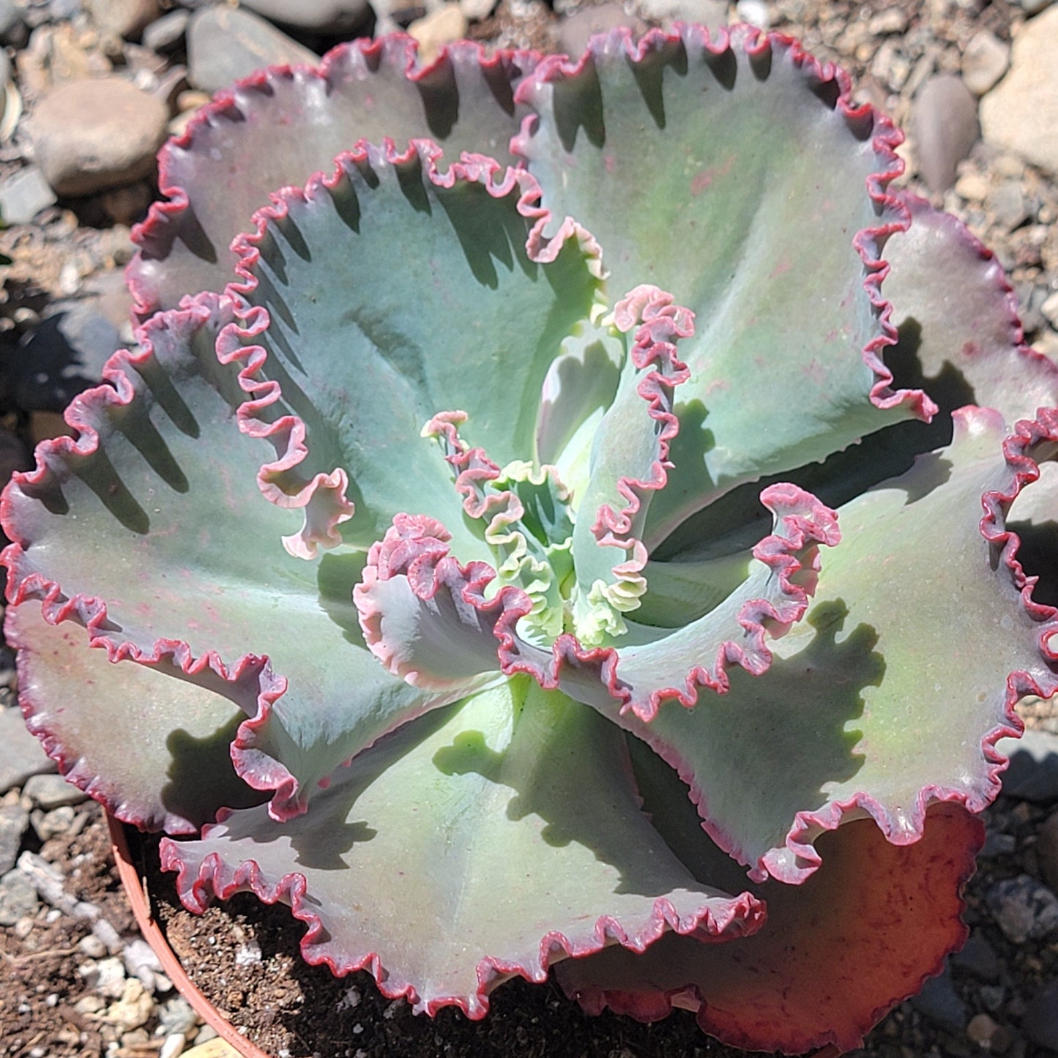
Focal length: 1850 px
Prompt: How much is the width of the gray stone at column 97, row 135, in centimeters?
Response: ~4.8 cm

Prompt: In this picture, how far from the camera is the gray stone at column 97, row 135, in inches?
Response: ~24.7 in

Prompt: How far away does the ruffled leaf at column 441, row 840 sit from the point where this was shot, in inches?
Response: ~16.1 in

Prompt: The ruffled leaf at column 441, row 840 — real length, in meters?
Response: ~0.126 m

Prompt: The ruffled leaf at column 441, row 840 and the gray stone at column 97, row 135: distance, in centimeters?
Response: ~32.5 cm

